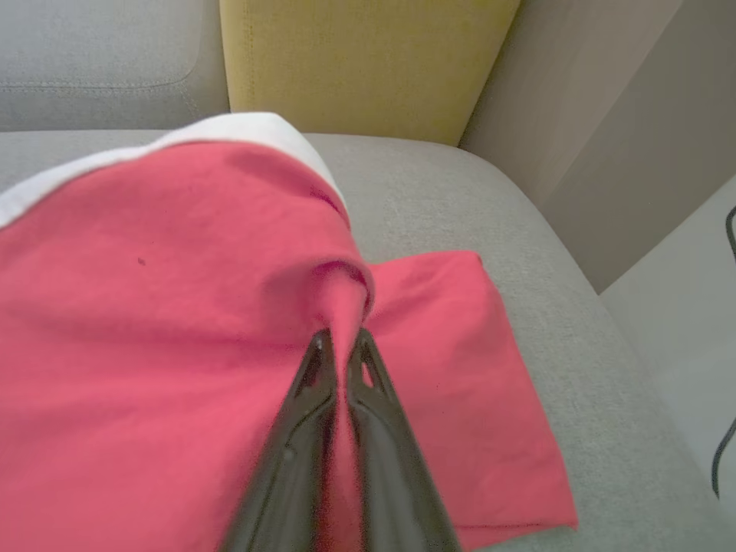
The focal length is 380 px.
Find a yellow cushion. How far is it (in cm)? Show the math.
Location: (369, 67)
Endpoints: (226, 72), (488, 72)
Span in pixels = 488 - 226 = 262 px
True span: about 31.4 cm
Depth = focal length * true span / span in pixels = 380 * 31.4 / 262 = 45.5 cm
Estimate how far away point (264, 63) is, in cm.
40.7
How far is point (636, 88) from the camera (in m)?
0.349
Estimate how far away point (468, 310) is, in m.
0.268
